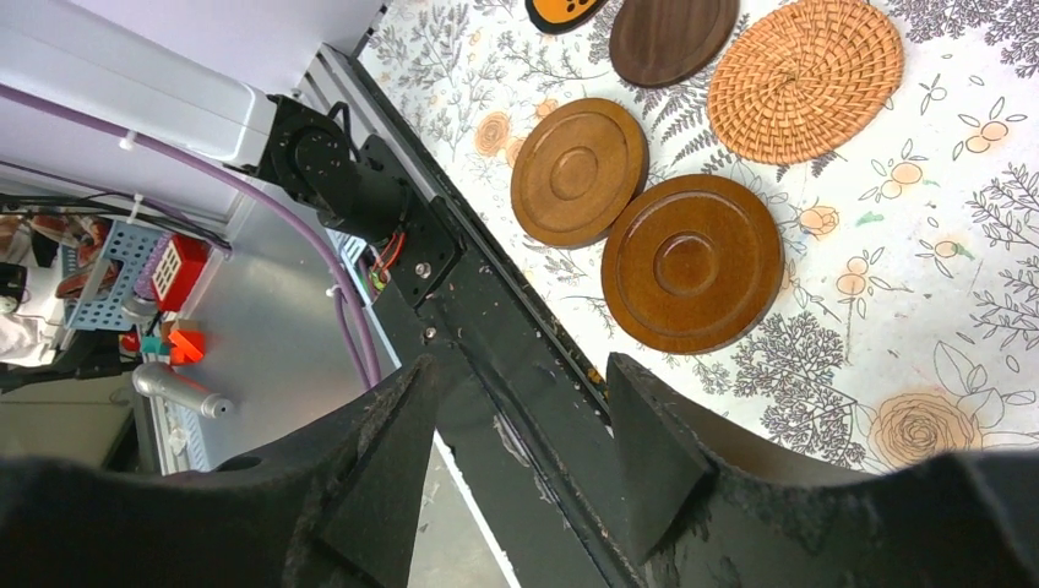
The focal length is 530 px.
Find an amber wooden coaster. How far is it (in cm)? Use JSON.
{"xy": [694, 245], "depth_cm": 31.8}
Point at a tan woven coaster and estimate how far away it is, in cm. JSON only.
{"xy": [806, 80], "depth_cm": 29.4}
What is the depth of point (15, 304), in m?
1.092
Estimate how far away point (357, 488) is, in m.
0.081
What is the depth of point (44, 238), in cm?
102.9
